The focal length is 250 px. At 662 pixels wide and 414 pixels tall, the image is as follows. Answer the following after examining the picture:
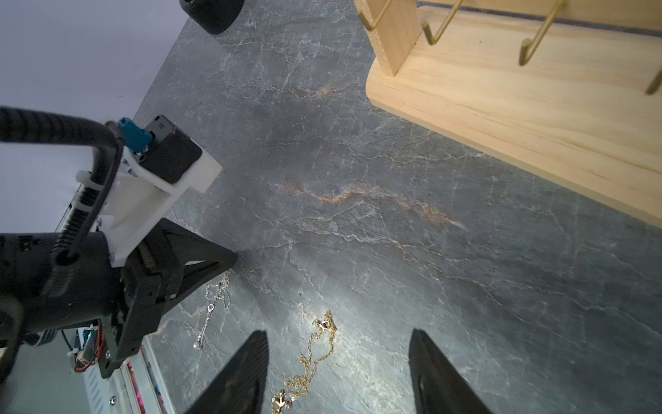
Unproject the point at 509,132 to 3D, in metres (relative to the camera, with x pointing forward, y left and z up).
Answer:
(0.162, -0.116, 0.045)

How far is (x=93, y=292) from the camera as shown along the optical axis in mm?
166

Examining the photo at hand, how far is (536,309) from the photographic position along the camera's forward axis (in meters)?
0.144

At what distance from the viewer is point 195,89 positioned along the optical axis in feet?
1.323

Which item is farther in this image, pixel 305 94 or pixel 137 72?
pixel 137 72

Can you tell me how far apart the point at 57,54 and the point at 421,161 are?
0.597 metres

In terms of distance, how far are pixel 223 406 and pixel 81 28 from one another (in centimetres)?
61.3

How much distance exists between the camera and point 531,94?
0.161 metres

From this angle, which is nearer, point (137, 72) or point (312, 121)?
point (312, 121)

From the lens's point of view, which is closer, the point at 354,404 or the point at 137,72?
the point at 354,404

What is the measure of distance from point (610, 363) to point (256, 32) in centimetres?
45.3

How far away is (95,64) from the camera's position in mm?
448

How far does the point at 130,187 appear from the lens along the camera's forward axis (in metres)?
0.166

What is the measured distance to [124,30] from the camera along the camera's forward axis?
448 millimetres

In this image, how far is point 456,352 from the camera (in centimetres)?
15.8

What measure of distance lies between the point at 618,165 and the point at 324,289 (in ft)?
0.648

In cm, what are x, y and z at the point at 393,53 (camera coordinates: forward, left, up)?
(19.8, -5.0, 11.4)
